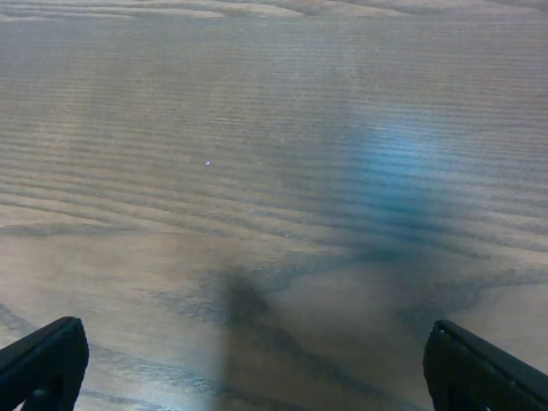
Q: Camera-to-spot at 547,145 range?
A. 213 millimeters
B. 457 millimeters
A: A. 213 millimeters
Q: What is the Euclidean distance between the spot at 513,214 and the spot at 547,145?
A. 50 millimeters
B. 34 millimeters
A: A. 50 millimeters
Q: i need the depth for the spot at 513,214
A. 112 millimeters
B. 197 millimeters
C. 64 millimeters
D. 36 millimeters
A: B. 197 millimeters
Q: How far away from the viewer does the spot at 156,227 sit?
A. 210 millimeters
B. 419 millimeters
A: A. 210 millimeters
